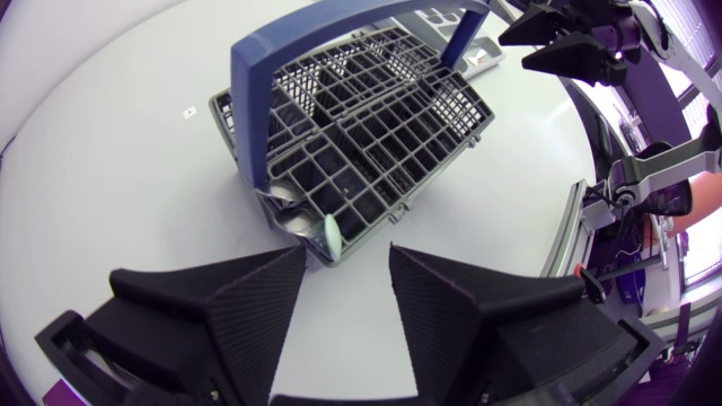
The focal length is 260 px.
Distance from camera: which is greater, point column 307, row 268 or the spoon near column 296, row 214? Point column 307, row 268.
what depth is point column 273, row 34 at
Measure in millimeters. About 75 millimeters.
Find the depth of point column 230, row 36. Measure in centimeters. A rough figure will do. About 35 centimeters.
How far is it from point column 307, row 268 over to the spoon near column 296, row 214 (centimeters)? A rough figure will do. About 12 centimeters.
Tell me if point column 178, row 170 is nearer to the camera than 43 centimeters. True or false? True.
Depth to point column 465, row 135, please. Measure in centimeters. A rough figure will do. About 20 centimeters.
